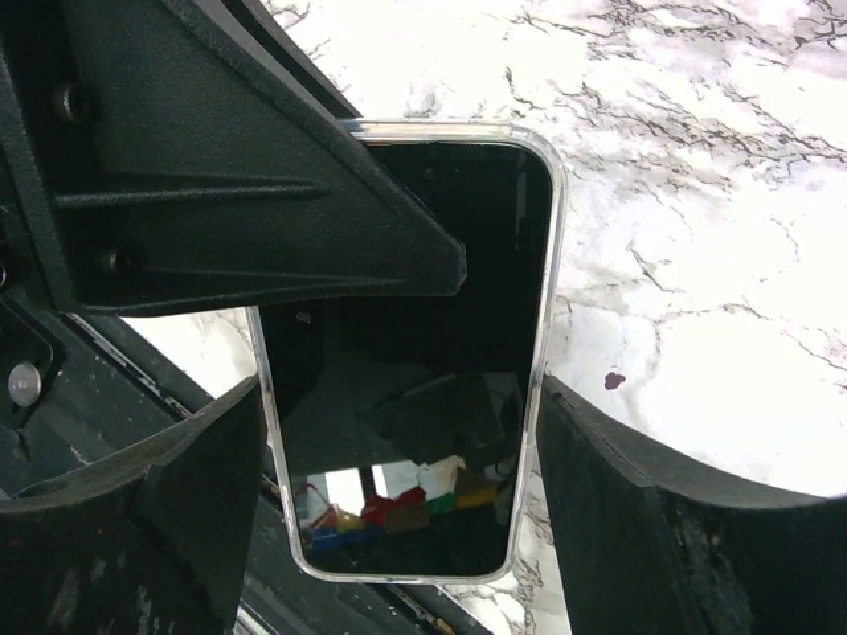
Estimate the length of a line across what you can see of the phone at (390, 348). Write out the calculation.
Physical size ≈ 7.4 cm
Edges: (255, 332), (541, 367)
Apparent size = √((541 - 255)² + (367 - 332)²) = 288 px
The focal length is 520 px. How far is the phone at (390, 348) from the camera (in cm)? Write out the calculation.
Distance from the camera = focal length · physical size / apparent size = 520 · 7.4 / 288 = 13.4 cm
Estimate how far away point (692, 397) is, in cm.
23.4
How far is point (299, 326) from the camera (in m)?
0.132
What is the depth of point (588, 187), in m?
0.251
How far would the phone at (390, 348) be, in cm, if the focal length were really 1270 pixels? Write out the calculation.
Distance from the camera = focal length · physical size / apparent size = 1270 · 7.4 / 288 = 32.6 cm
